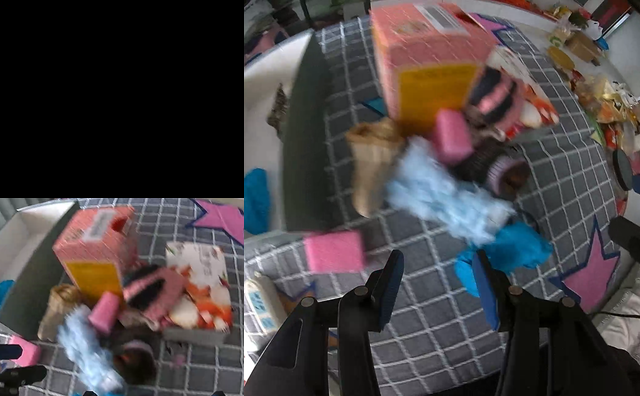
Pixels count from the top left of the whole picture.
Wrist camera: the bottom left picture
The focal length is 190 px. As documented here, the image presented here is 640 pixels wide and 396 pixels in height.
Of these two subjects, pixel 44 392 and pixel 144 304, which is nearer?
pixel 144 304

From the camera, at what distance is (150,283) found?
218 millimetres

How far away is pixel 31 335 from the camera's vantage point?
12.64 inches

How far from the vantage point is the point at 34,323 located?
0.323m

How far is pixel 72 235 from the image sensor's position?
0.212 metres

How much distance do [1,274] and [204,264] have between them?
463mm

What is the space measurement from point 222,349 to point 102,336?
18.4 cm

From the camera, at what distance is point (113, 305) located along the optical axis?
0.831ft

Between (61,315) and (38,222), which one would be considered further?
(38,222)

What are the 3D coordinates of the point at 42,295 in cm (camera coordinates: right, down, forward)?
(-14.5, -0.9, 33.6)

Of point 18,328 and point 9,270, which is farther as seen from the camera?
point 9,270

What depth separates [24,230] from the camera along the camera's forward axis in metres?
0.472

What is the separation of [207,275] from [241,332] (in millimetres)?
111

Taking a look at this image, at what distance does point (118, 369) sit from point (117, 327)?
90 millimetres

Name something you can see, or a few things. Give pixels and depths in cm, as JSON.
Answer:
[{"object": "printed carton", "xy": [199, 286], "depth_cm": 24.4}]

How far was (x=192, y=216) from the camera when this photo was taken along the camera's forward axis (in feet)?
1.375

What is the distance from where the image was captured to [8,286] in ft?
1.159

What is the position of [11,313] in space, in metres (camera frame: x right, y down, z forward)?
(-0.175, 0.016, 0.269)
